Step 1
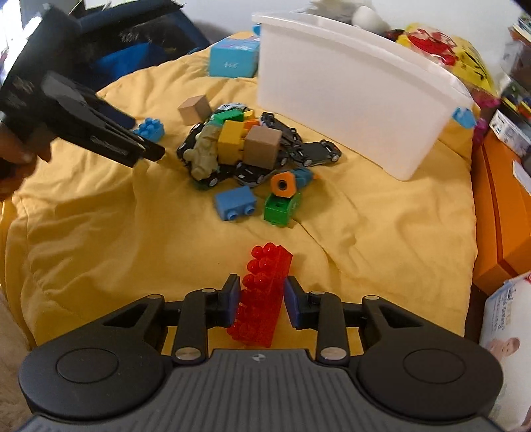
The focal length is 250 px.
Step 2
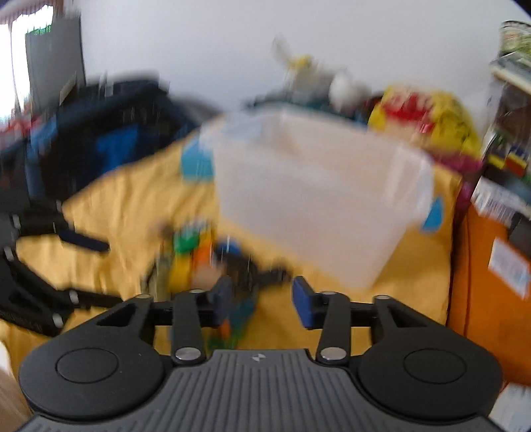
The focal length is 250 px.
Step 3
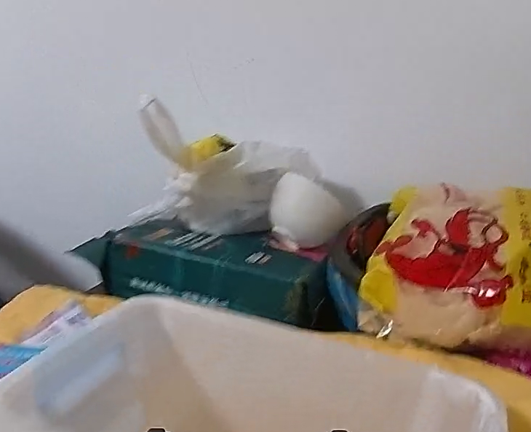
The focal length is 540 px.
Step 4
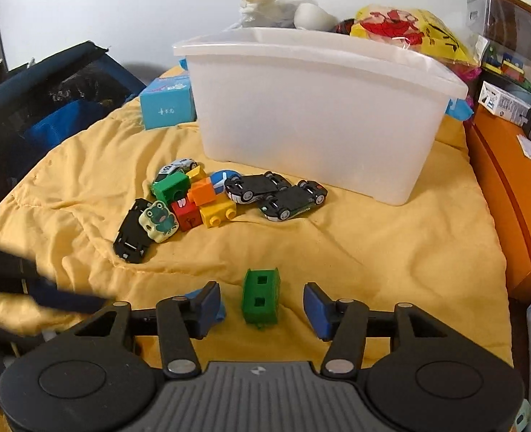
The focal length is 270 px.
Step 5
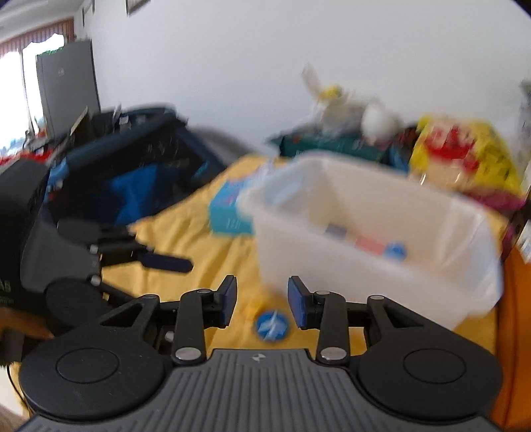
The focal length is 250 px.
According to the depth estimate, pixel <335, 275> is 22.0 cm from the camera.
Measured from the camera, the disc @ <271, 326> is 26.8 cm away.
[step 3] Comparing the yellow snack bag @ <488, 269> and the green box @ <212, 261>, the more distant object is the green box.
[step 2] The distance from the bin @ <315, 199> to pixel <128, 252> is 26.0 cm.
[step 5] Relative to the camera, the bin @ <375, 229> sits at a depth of 33.5 cm.
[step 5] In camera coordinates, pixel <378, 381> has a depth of 4.2 cm.
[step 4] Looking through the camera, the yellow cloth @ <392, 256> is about 20.0 cm away.
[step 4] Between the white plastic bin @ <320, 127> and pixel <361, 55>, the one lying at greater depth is the white plastic bin @ <320, 127>.
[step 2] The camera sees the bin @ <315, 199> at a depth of 23.0 cm.
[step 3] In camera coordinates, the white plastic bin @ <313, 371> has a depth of 35.2 cm.
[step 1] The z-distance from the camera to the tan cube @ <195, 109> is 27.0 cm.
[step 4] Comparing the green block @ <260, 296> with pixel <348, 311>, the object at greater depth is the green block @ <260, 296>.
